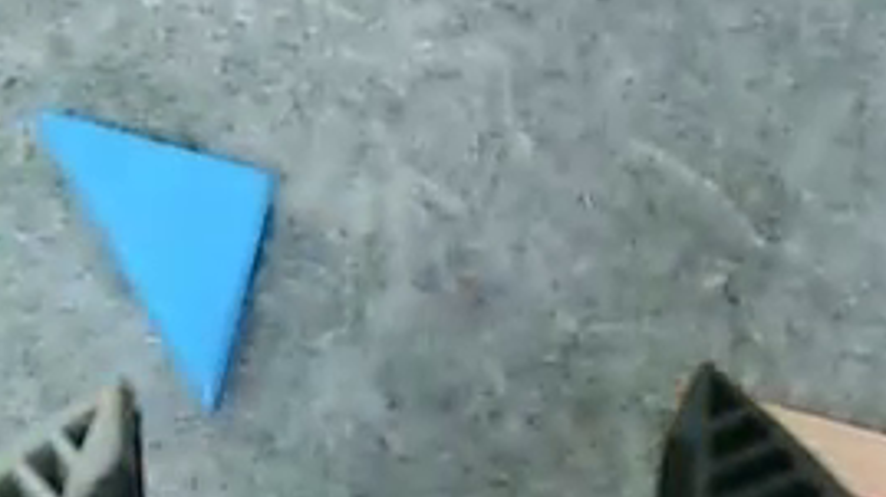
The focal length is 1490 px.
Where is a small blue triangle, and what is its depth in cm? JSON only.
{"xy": [169, 245], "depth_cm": 19.7}
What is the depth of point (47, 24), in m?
0.209
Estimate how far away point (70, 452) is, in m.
0.118
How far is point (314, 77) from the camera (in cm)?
21.1
